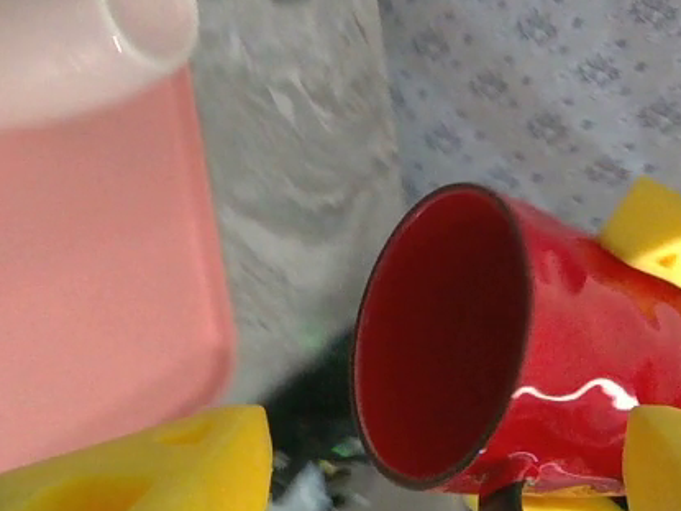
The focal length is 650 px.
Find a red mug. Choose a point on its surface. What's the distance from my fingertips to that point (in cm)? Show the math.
Where the fingertips would meet: pixel (446, 440), depth ≈ 9.3 cm
Red mug: pixel (493, 286), depth ≈ 22.6 cm
Ahead = object depth - fingertip depth = 22.6 - 9.3 = 13.3 cm
Right of the fingertips ≈ 1.8 cm
Down from the fingertips ≈ -0.4 cm
Total distance = √(ahead² + right² + down²) = √(13.3² + 1.8² + (-0.4)²) = 13.4 cm
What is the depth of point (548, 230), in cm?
17.8
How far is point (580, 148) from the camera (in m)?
0.75
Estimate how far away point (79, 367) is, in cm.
31.5
